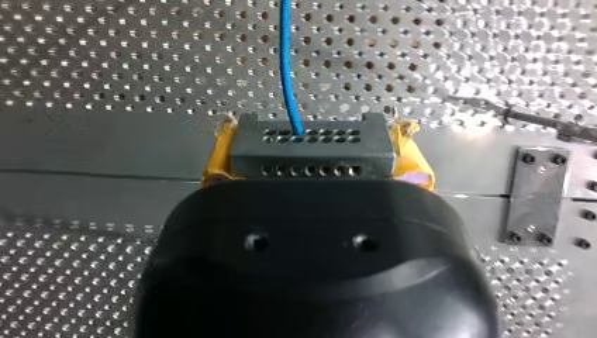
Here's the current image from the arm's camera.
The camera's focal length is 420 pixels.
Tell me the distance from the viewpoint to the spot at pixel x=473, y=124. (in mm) 407 mm
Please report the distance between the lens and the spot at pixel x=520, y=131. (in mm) 407 mm
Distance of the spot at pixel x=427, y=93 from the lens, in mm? 402 mm
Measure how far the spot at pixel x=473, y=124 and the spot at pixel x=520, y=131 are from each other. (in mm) 45 mm
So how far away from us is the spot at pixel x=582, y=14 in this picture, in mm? 380 mm
